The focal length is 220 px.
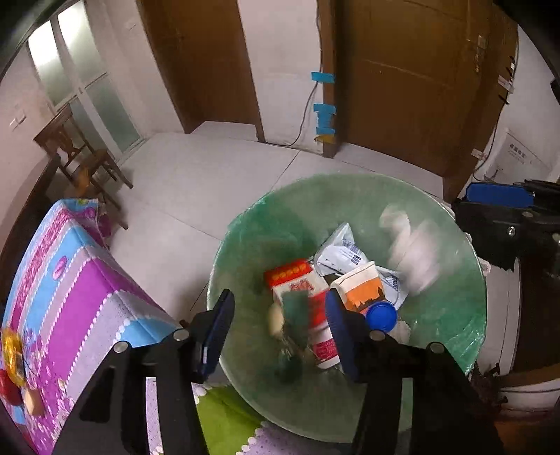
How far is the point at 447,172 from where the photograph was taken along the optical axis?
976mm

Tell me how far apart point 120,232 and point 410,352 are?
1.51 meters

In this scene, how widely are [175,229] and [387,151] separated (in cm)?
134.4

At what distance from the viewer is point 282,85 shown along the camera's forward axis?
3.042 ft

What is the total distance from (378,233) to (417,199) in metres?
0.07

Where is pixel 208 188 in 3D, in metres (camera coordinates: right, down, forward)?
(-0.417, -0.284, 1.194)

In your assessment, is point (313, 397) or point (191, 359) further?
point (313, 397)

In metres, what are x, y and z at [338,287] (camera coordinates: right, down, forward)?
(0.068, 0.059, 0.239)

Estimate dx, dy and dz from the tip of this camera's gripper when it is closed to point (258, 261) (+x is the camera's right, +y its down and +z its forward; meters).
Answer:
(-0.021, -0.010, 0.089)

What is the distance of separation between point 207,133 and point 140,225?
921 mm

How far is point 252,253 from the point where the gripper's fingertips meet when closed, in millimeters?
80

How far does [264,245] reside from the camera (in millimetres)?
215

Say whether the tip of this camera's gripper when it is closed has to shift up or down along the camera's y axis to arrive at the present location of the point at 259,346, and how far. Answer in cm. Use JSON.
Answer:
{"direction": "down", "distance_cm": 6.2}

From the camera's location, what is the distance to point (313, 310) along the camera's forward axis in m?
0.21

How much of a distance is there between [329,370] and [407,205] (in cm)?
18.8

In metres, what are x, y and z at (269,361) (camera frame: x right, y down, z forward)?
(-0.009, 0.108, 0.165)

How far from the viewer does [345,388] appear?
155 millimetres

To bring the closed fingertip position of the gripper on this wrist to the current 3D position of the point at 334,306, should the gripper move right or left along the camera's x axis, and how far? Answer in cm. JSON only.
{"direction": "right", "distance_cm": 2.8}

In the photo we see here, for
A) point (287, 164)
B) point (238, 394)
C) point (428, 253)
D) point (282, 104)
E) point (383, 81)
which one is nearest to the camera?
point (238, 394)

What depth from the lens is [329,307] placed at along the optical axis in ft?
0.36

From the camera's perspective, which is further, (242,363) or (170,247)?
(170,247)

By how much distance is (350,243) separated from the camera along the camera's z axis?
253 mm

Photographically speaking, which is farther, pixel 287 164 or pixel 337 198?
pixel 287 164

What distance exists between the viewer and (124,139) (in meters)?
1.58

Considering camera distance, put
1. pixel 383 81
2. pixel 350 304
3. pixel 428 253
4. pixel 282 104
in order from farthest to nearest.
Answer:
pixel 282 104
pixel 383 81
pixel 350 304
pixel 428 253

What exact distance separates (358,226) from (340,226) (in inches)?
0.92

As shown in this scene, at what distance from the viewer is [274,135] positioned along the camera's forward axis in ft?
4.14
